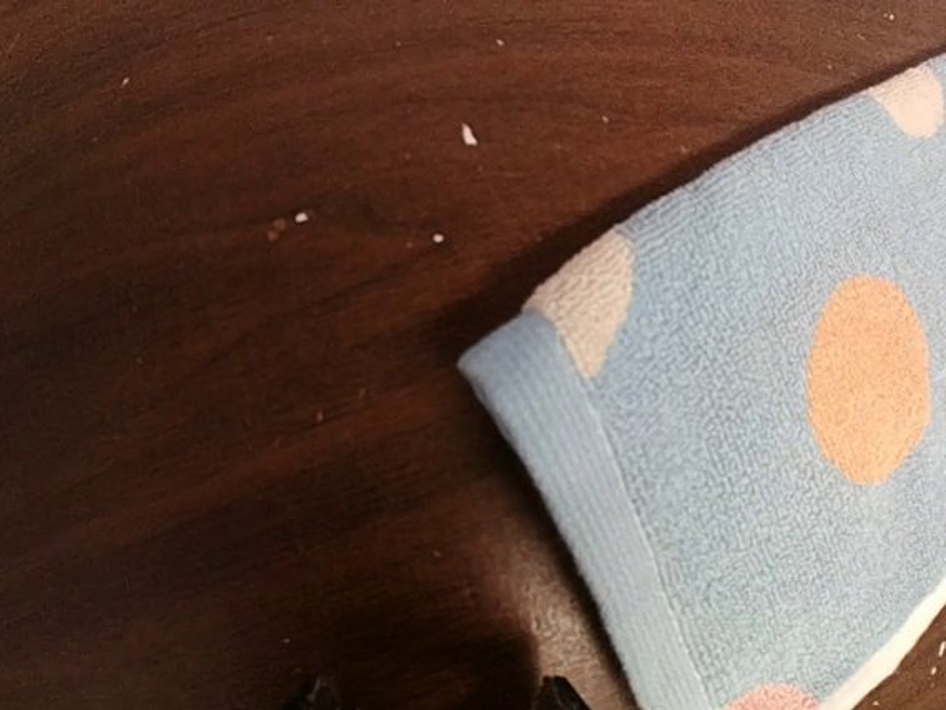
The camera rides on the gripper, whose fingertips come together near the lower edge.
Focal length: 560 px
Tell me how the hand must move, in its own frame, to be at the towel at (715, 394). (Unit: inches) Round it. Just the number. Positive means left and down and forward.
-2, -2, 1
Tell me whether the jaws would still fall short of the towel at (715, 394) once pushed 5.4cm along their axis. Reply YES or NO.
NO
